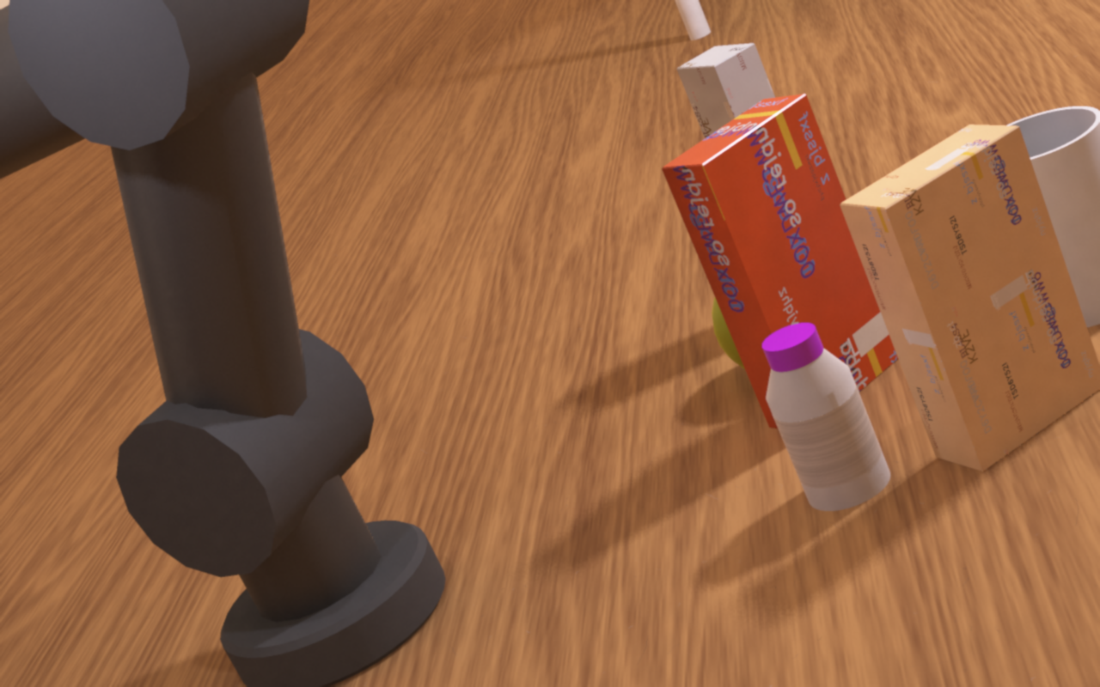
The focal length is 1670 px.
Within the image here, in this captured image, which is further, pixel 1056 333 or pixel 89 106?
pixel 1056 333

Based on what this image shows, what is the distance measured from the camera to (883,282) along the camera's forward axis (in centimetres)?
86.3

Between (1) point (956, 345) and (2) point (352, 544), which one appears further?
(2) point (352, 544)

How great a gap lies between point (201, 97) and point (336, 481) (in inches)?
10.49

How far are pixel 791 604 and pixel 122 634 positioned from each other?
53.4 centimetres

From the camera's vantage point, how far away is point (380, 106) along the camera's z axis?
271.8 cm

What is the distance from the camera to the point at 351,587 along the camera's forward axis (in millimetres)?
978

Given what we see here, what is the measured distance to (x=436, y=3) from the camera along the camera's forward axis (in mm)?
3629

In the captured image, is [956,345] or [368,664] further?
[368,664]

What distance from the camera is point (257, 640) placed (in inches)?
38.31

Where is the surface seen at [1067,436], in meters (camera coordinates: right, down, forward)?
(0.271, 0.049, 0.873)

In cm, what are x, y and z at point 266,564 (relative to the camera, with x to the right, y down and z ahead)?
(-16.4, 12.8, 96.4)

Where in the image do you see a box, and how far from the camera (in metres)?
[779, 240], 0.979 metres

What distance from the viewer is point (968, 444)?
874 mm

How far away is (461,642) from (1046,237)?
38.9 cm

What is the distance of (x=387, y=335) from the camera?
1.543 meters

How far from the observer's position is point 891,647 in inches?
30.25

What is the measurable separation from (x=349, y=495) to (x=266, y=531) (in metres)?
0.079
